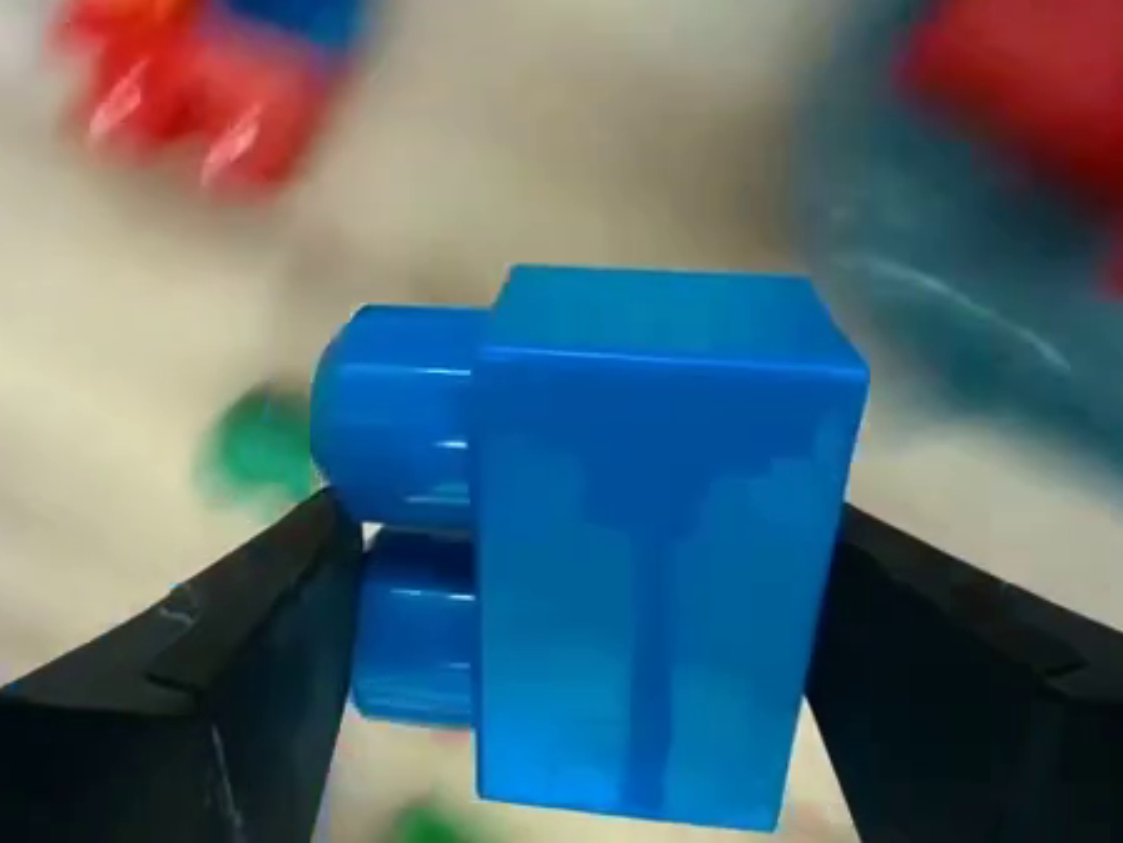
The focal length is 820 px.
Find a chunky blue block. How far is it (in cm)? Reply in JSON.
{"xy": [629, 434], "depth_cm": 7.9}
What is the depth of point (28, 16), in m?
0.235
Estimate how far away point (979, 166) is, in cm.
22.2
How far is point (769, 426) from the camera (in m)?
0.077
